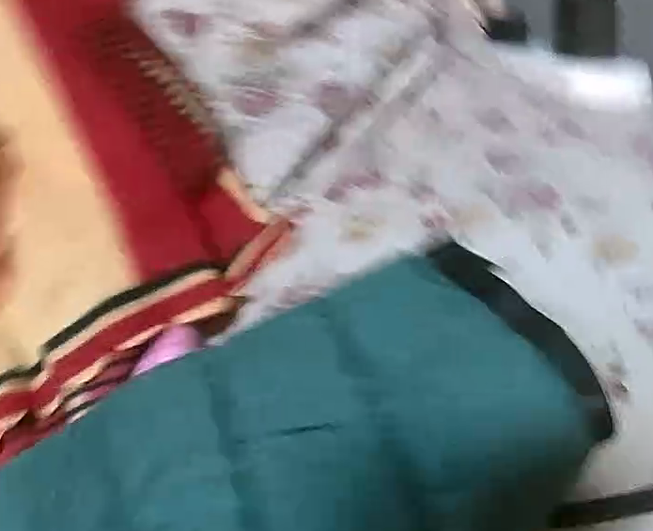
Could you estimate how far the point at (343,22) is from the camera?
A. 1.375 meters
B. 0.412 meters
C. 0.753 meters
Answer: B.
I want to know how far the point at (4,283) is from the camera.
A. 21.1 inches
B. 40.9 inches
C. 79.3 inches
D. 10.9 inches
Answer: D.
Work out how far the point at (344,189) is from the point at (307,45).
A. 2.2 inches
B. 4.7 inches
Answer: B.
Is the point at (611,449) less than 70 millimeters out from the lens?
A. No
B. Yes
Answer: A.
